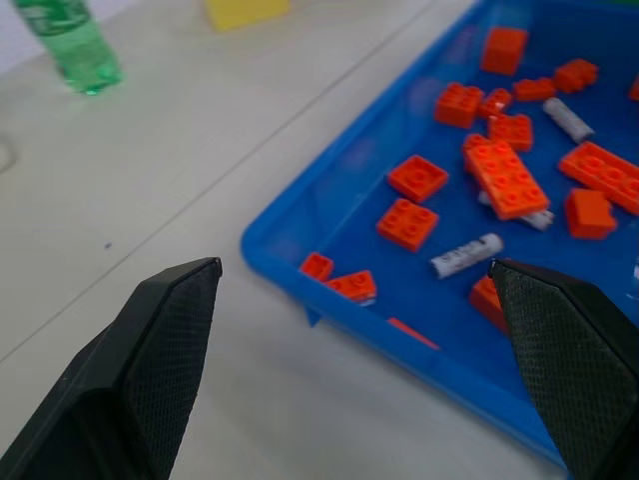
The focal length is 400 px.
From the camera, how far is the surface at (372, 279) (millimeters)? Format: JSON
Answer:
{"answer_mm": 248}
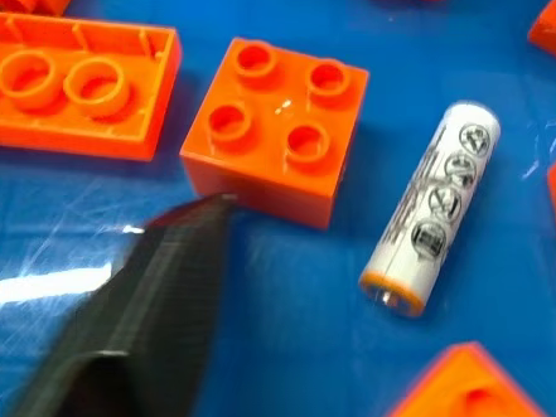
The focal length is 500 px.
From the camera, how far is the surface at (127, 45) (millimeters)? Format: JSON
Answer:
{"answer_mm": 114}
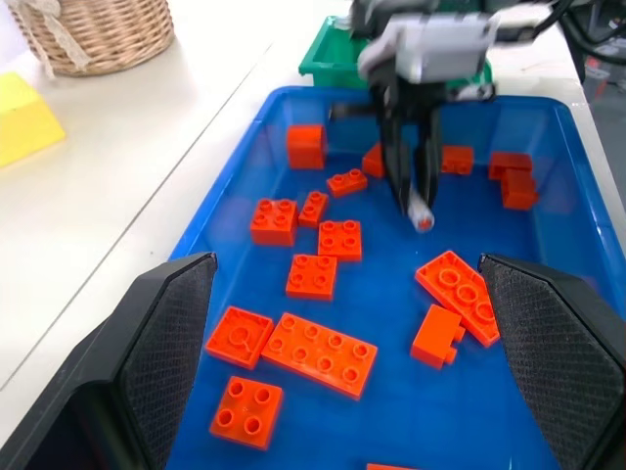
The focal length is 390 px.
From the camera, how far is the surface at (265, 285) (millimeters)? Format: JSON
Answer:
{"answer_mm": 260}
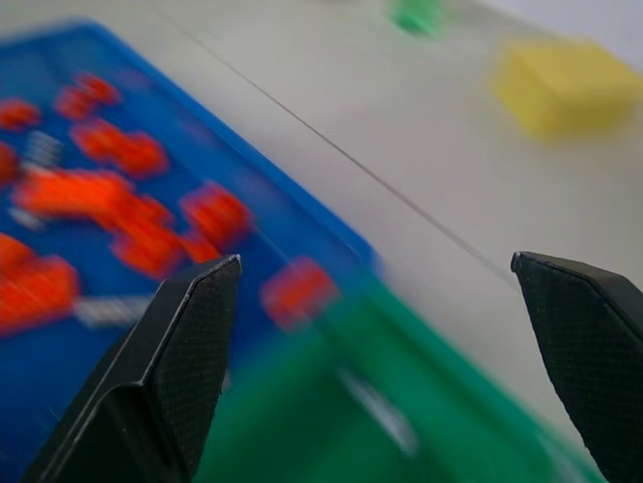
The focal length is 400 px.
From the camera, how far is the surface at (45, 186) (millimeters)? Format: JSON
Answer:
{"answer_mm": 275}
